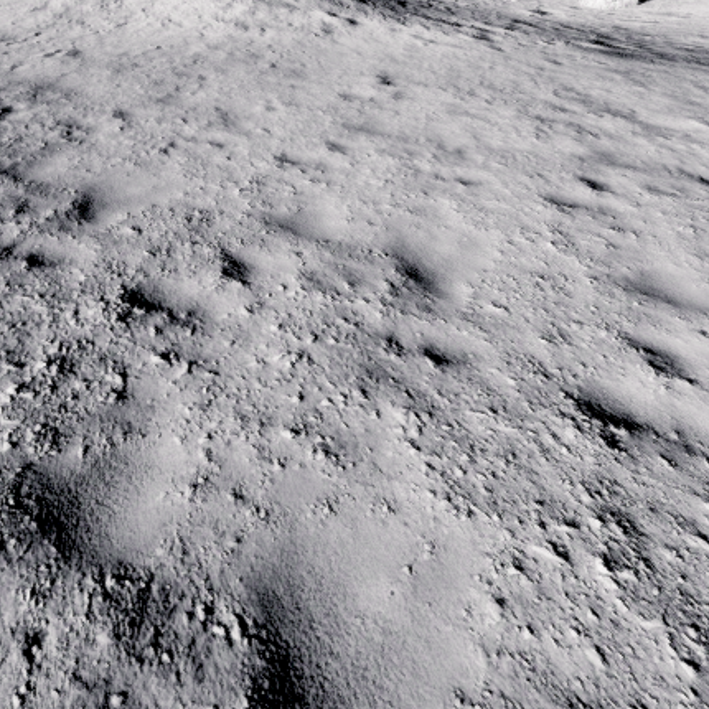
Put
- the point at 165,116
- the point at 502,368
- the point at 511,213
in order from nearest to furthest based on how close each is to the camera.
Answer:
the point at 502,368 → the point at 511,213 → the point at 165,116

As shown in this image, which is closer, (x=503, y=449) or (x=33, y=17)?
(x=503, y=449)

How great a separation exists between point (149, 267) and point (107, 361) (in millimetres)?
1468

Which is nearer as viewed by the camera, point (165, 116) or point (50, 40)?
point (165, 116)

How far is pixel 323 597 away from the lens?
9.92ft

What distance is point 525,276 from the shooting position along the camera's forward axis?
588 cm

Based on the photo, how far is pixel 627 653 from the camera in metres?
3.03

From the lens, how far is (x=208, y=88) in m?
10.8

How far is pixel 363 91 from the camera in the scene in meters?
11.5

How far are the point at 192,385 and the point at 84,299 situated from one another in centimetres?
161

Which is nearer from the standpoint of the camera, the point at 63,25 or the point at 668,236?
the point at 668,236

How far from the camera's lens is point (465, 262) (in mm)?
5997

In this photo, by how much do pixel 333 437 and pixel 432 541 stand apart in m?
0.96

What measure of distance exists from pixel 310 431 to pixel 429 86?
11.0 m

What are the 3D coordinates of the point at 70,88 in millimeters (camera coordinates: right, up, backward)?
(-5947, 5564, -10083)

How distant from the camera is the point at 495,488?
371 cm

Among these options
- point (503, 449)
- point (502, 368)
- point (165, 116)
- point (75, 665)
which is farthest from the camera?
point (165, 116)

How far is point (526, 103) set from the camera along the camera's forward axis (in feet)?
37.6

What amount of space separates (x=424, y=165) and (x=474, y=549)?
21.0ft

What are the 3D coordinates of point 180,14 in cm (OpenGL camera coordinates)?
(-606, 1187, -1674)

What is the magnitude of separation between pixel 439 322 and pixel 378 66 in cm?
1121

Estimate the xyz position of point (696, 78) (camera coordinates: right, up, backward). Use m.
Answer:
(9.16, 7.46, -13.91)

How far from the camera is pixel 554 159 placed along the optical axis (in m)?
8.82
